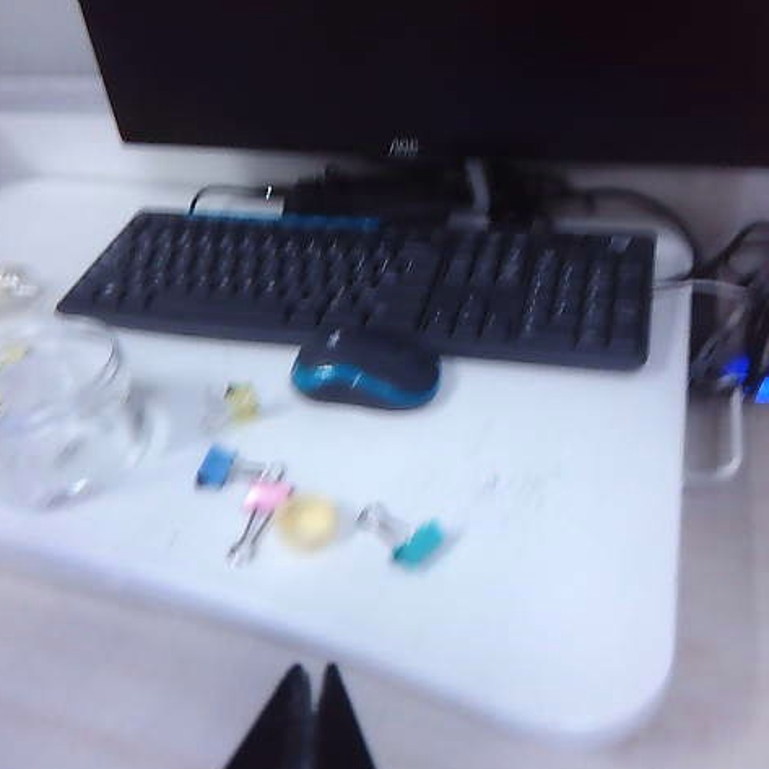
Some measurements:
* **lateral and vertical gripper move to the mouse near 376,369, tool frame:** 0.5 cm to the left; 14.8 cm down.
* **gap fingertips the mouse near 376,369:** 36.4 cm.
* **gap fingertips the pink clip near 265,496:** 32.2 cm.
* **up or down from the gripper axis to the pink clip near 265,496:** Down.
